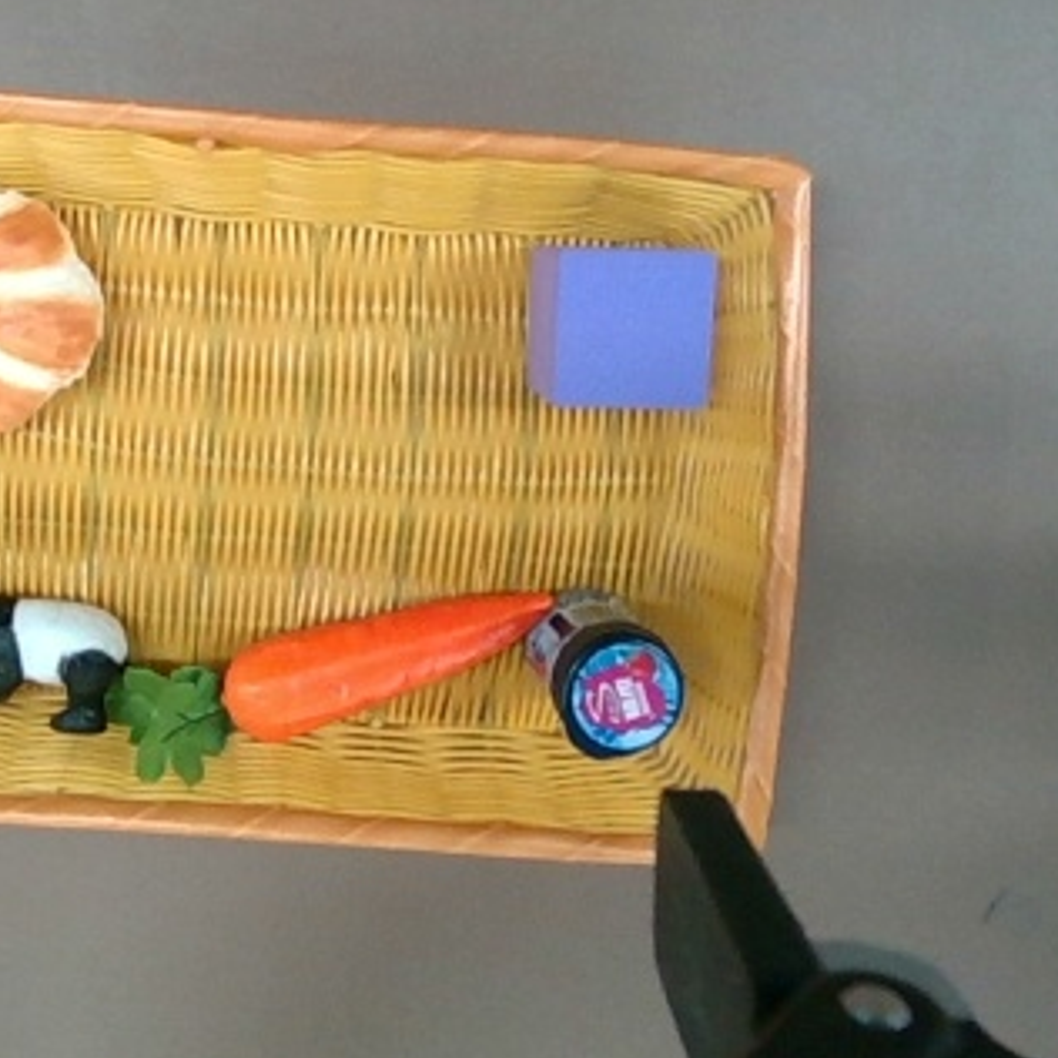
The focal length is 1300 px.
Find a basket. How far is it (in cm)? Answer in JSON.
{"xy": [303, 436], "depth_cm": 55.6}
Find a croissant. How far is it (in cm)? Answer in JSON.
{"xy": [21, 309], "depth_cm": 49.8}
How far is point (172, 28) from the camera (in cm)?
54.3
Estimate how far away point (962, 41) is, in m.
0.556
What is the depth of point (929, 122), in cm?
55.9
